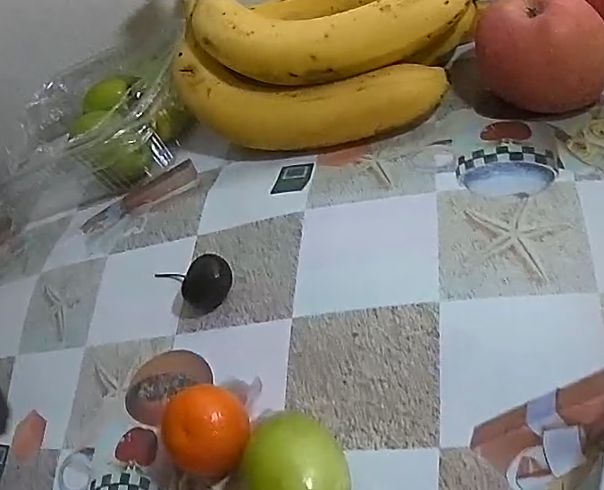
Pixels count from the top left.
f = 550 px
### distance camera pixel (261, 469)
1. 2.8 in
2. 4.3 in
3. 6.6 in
3

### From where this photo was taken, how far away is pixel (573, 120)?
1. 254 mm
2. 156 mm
1

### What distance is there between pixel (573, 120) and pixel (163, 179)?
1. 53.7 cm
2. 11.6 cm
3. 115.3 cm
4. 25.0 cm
4

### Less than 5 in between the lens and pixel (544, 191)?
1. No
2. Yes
1

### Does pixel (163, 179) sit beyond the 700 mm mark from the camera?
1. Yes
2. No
2

